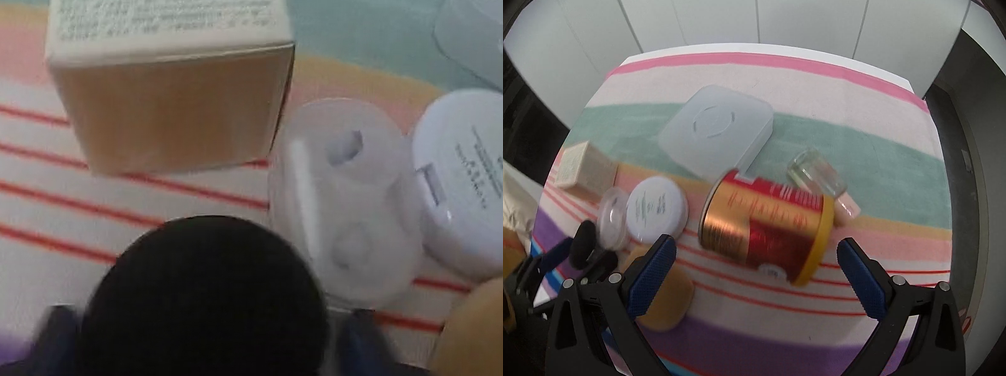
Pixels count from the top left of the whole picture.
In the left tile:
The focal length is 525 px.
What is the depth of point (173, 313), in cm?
10.7
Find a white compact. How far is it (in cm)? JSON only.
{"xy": [494, 182], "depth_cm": 12.8}
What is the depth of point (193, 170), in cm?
14.4
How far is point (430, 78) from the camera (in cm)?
16.2
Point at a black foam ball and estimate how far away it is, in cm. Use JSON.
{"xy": [205, 328], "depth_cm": 10.6}
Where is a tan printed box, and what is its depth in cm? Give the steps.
Pixel: (174, 46)
Edge pixels: (45, 54), (295, 42)
Size in the image = √((295 - 45)² + (54 - 42)²) = 250 px
Real size ≈ 5.0 cm
Distance = focal length · real size / size in the image = 525 · 5.0 / 250 = 10.5 cm
